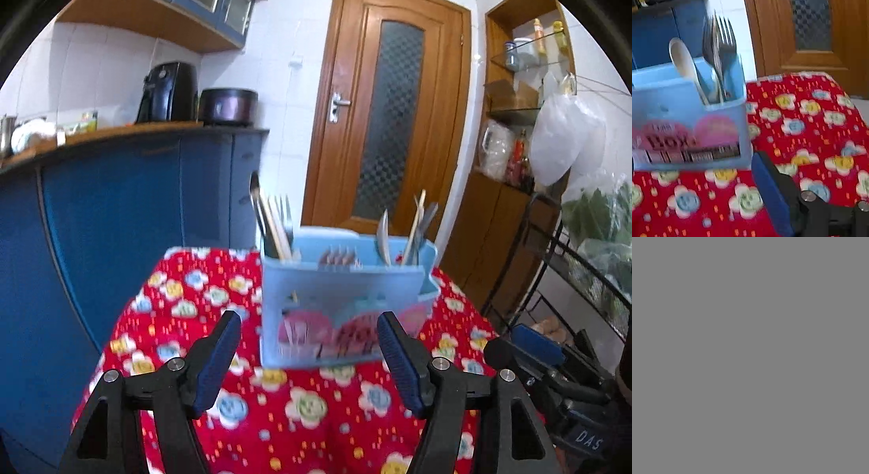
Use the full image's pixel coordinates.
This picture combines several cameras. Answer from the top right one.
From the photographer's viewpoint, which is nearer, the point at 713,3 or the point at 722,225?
the point at 722,225

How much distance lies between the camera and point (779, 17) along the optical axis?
125.2cm

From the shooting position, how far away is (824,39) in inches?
49.74

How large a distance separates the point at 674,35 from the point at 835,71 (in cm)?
106.0

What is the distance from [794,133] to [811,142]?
3.6 cm

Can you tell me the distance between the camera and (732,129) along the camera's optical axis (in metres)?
0.24

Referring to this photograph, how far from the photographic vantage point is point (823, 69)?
1.37m

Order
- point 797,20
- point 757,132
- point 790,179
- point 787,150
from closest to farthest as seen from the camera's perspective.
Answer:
point 790,179 → point 787,150 → point 757,132 → point 797,20

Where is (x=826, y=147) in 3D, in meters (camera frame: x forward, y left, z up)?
(0.288, -0.111, -0.042)

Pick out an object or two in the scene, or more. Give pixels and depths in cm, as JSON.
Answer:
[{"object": "wooden spoon", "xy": [686, 67], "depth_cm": 24.4}]

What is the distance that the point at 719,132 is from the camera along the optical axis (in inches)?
9.42

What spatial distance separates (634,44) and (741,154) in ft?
2.53

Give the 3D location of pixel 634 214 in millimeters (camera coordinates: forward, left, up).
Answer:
(209, 131, -122)

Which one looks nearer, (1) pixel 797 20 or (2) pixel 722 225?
(2) pixel 722 225

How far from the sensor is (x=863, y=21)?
43.35 inches

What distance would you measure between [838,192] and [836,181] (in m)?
0.01

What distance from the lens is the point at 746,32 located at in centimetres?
137.3

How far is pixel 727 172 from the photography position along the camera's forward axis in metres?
0.26
